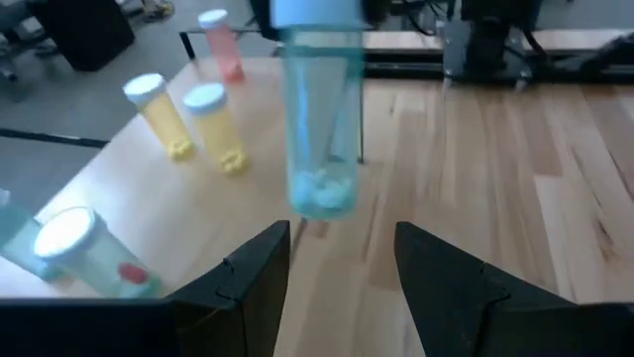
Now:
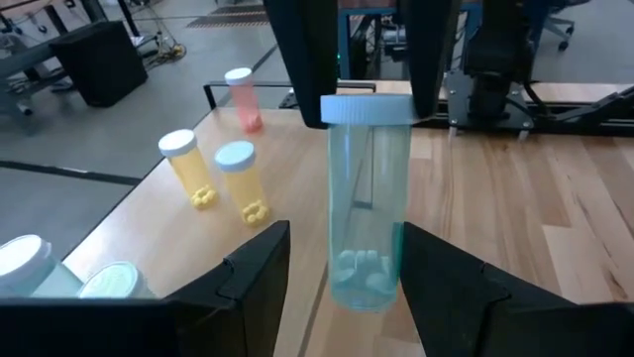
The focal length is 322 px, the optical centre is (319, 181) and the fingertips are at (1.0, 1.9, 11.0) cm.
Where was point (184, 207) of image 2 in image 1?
[160, 160]
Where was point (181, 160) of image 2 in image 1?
[152, 108]
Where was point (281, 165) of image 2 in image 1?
[264, 114]
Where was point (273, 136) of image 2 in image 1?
[256, 85]
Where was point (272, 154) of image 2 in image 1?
[254, 103]
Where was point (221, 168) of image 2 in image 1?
[190, 111]
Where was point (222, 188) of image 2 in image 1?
[197, 137]
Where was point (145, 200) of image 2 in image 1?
[119, 154]
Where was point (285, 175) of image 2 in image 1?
[266, 123]
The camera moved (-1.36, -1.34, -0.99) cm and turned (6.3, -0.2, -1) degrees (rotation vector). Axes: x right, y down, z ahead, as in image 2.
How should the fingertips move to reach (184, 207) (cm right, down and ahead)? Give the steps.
In image 1: (160, 160)
Lens distortion: small
With the camera's turn undone = (160, 160) rotated by (-6.3, 0.2, 1) degrees = (162, 193)
Disparity in x = 162 - 184 = -22 px
Pixels from centre = 162 - 319 = -157 px
Depth = (focal length × move right - pixels from centre × move ahead) / disparity = (322 × (-1.36) - (-157) × (-0.99)) / (-22) = (-437.92 - 155.43) / (-22) = -593.35 / (-22) = 27.0 cm
Right of the camera = (x - centre x) × depth / focal length = (184 - 319) × 27.0 / 322 = -11.3 cm
Down from the camera = (y - centre y) × depth / focal length = (207 - 181) × 27.0 / 322 = 2.2 cm
From the fingertips = (right, down, depth) - fingertips = (-11.3, 2.2, 27.0) - (1.0, 1.9, 11.0) = (-12.3, 0.3, 16.0) cm
Between the fingers? no
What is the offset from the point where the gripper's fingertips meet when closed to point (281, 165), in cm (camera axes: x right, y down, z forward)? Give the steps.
In image 1: (264, 114)
Lens distortion: small
With the camera's turn undone = (264, 114) rotated by (-6.3, 0.2, 1) degrees = (267, 149)
Disparity in y = 149 - 165 = -16 px
Pixels from centre = 149 - 181 = -32 px
Depth = (focal length × move down - pixels from centre × move ahead) / disparity = (322 × (-1.34) - (-32) × (-0.99)) / (-16) = (-431.48 - 31.68) / (-16) = -463.16 / (-16) = 28.9 cm
Right of the camera = (x - centre x) × depth / focal length = (281 - 319) × 28.9 / 322 = -3.4 cm
Down from the camera = (y - centre y) × depth / focal length = (165 - 181) × 28.9 / 322 = -1.4 cm
From the fingertips = (right, down, depth) - fingertips = (-3.4, -1.4, 28.9) - (1.0, 1.9, 11.0) = (-4.4, -3.3, 17.9) cm
Between the fingers? no
